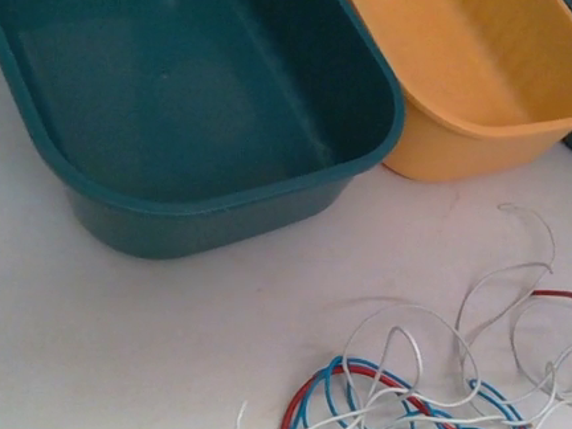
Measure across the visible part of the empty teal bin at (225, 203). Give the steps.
Actual span ≈ 16.1 cm
Edge pixels: (16, 105), (403, 105)
Span in the image = 403 - 16 = 387 px
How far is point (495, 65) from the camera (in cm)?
38.3
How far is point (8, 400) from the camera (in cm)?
20.0
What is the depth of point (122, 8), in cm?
30.0
